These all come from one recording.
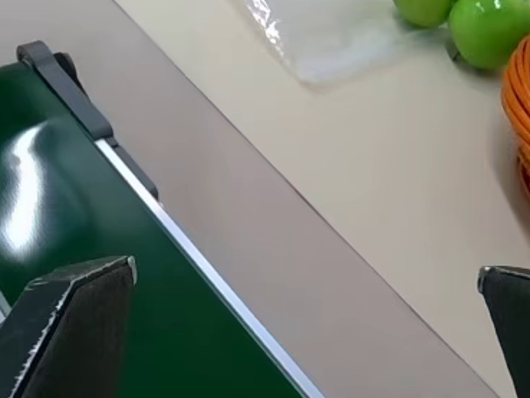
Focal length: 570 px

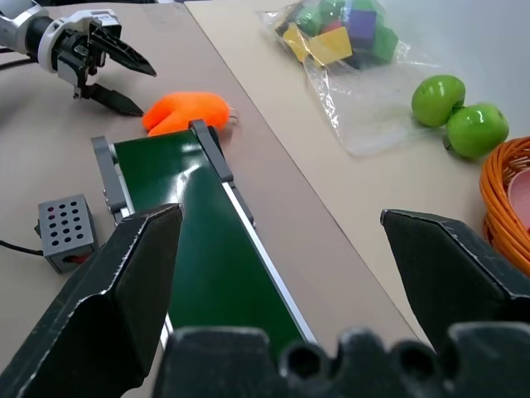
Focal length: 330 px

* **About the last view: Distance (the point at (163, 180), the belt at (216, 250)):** 8.5 cm
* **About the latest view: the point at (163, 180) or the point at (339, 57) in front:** the point at (163, 180)
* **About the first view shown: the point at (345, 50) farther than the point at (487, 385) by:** 20.5 cm
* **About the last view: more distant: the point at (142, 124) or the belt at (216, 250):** the point at (142, 124)
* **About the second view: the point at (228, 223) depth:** 27.2 cm
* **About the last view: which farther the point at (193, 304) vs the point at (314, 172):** the point at (314, 172)
